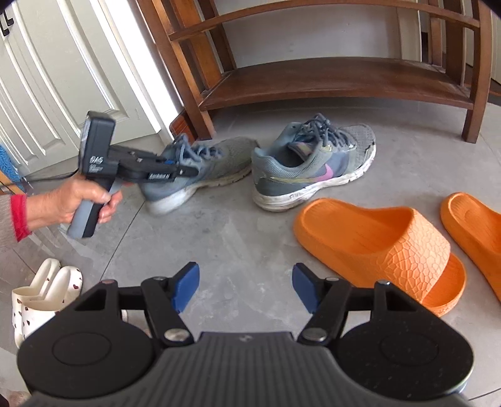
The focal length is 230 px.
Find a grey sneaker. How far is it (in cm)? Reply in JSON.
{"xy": [313, 156], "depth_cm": 28.9}
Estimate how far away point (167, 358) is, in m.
0.045
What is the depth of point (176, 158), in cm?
35.1
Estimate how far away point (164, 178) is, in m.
0.291
